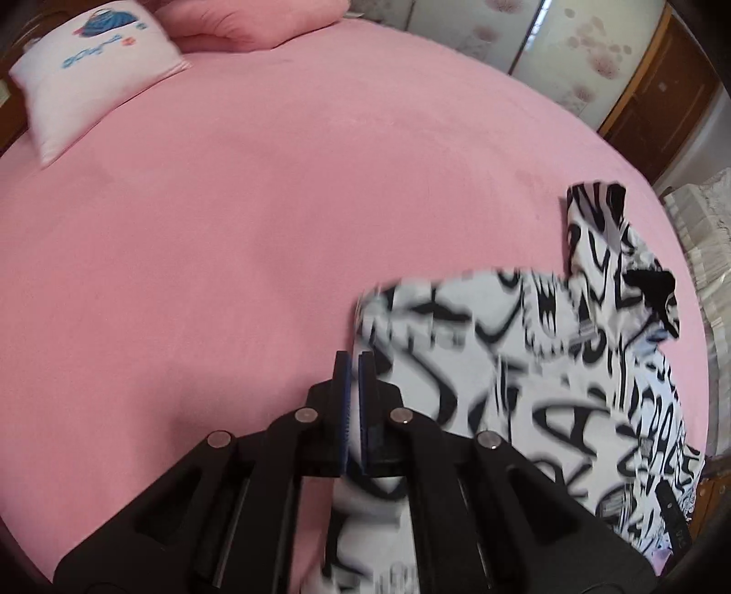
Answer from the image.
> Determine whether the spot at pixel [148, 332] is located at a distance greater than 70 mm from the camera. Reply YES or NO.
YES
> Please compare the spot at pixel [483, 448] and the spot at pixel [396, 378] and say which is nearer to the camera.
Going with the spot at pixel [483, 448].
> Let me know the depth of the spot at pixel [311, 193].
225 mm from the camera.
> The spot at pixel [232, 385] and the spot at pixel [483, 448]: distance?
I'd say 145 mm.
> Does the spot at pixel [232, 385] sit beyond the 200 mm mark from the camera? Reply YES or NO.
NO
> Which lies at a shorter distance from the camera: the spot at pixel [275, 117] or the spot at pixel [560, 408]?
The spot at pixel [560, 408], I think.
